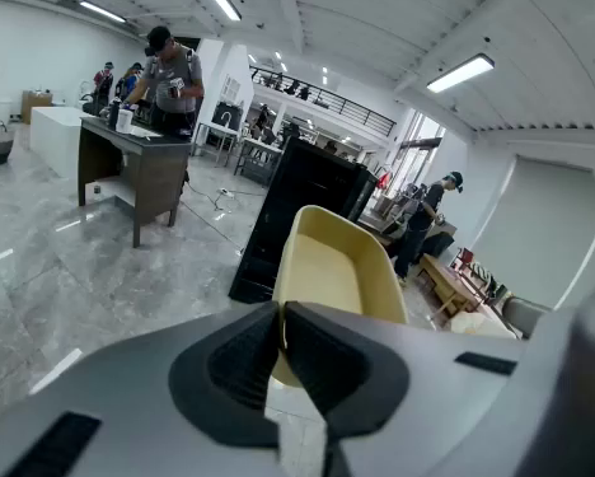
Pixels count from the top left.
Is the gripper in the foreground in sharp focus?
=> No, the gripper close to the camera looks blurry.
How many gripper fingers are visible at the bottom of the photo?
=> Two fingers
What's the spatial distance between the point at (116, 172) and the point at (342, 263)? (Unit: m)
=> approx. 2.11 m
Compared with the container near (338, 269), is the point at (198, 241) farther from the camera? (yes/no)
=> yes
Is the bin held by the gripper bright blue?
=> No, it's pale yellow.
